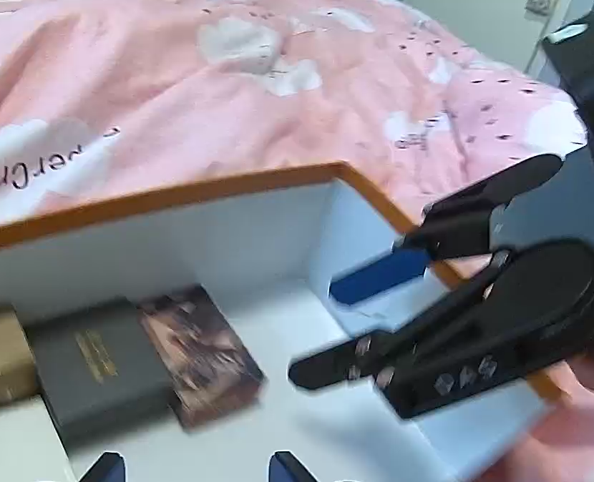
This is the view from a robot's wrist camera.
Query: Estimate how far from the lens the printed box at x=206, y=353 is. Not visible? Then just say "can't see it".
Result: roughly 323 mm
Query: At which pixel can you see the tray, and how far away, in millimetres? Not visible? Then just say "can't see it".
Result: x=117, y=210, 276 mm
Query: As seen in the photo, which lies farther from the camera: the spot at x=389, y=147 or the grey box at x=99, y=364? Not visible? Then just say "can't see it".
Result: the spot at x=389, y=147
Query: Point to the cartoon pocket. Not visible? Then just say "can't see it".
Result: can't see it
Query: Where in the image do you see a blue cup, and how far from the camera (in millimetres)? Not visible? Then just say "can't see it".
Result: can't see it
